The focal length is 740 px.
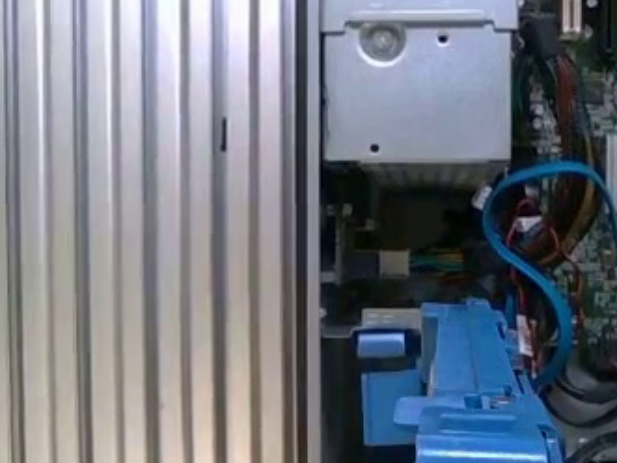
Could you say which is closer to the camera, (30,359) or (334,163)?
(334,163)

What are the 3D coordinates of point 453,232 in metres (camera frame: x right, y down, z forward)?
(0.074, 0.001, 0.372)

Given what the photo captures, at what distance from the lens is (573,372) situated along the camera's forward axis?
0.380m

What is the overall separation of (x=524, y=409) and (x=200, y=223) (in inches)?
11.87

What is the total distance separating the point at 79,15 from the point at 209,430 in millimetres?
240

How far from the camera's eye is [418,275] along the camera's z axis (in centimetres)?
32.0

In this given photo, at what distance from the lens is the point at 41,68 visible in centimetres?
43.3

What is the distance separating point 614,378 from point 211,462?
0.225 m

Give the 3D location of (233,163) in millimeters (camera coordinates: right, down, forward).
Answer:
(-40, -37, 417)

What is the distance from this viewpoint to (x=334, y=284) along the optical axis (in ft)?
0.884

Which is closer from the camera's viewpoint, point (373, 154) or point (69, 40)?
point (373, 154)

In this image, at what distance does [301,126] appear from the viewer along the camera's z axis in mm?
256

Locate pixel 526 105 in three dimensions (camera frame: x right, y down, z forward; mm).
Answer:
(108, -62, 360)

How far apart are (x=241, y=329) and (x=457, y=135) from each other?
0.208 metres

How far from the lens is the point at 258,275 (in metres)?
0.413

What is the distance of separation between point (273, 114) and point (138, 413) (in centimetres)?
18.1

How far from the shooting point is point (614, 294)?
14.68 inches

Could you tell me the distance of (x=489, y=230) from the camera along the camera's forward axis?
0.944ft

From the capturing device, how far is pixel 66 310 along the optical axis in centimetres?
42.7

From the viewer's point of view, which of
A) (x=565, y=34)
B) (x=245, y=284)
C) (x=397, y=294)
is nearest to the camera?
(x=397, y=294)

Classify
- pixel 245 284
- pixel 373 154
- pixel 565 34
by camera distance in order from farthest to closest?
pixel 245 284 → pixel 565 34 → pixel 373 154

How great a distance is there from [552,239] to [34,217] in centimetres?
28.1

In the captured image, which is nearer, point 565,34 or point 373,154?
point 373,154
